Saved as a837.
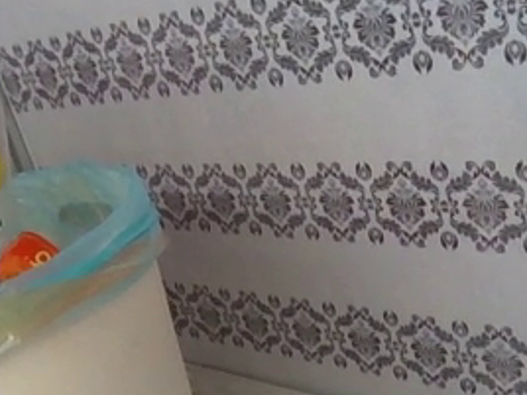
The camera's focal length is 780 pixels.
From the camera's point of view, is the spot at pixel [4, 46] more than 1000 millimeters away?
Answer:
no
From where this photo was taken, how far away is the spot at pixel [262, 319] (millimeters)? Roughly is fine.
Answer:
about 752 millimeters
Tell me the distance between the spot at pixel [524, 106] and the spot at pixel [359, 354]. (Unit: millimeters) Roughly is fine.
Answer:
about 272 millimeters
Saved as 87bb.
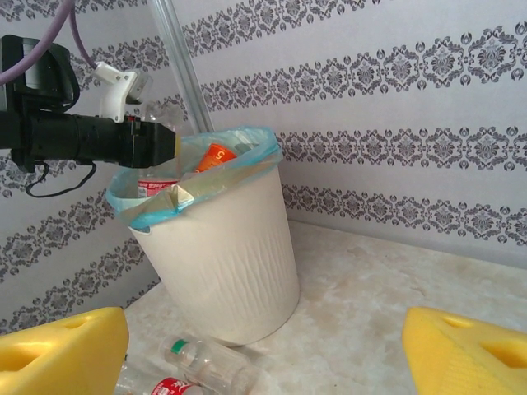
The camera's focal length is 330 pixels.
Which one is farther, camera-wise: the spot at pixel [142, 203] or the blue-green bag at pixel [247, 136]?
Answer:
the blue-green bag at pixel [247, 136]
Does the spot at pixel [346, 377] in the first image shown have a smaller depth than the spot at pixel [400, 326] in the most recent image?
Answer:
no
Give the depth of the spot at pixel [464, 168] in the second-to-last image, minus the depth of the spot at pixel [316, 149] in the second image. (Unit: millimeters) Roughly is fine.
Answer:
-126 millimeters
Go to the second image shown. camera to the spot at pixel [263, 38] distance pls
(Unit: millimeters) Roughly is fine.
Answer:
about 640 millimeters
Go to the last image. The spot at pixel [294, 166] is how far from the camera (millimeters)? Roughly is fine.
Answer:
about 756 millimeters
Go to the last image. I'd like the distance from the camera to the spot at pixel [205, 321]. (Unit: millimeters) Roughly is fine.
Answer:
about 512 millimeters
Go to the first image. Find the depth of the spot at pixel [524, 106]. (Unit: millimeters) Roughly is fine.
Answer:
about 527 millimeters
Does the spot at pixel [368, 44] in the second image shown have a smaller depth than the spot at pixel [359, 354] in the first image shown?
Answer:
yes
